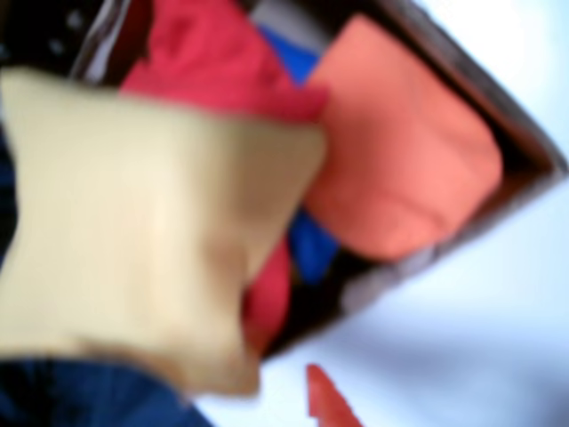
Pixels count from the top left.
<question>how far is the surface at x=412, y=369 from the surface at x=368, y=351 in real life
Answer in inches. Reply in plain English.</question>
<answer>The estimated distance from the surface at x=412, y=369 to the surface at x=368, y=351 is 1.4 inches.</answer>
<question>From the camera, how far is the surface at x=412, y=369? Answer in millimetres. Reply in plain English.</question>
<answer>In this image, the depth of the surface at x=412, y=369 is roughly 254 millimetres.</answer>
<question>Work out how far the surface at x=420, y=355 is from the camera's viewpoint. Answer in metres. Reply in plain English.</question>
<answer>The z-distance from the camera to the surface at x=420, y=355 is 0.246 metres.</answer>
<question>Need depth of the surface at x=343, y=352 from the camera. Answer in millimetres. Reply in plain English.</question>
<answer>From the lens, the surface at x=343, y=352 is about 266 millimetres away.</answer>
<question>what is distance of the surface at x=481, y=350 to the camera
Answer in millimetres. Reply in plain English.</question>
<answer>In this image, the depth of the surface at x=481, y=350 is roughly 230 millimetres.</answer>
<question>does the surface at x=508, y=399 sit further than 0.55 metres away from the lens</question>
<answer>no</answer>
